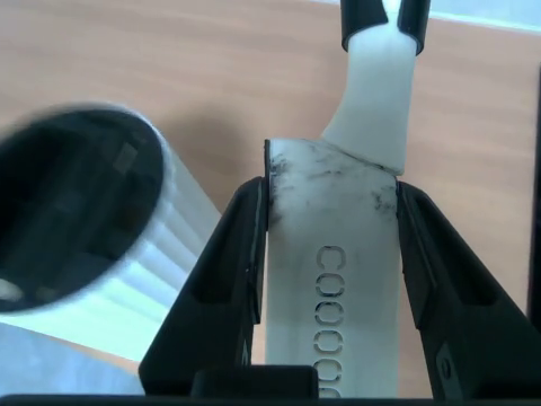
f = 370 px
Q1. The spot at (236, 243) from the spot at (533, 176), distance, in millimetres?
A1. 462mm

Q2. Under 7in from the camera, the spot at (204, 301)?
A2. yes

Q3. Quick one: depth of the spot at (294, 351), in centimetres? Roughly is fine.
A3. 12cm

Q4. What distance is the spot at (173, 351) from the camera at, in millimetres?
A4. 71mm

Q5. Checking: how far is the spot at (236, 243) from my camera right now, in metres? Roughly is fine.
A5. 0.10m

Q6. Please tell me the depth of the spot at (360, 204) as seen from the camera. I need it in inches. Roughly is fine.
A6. 5in

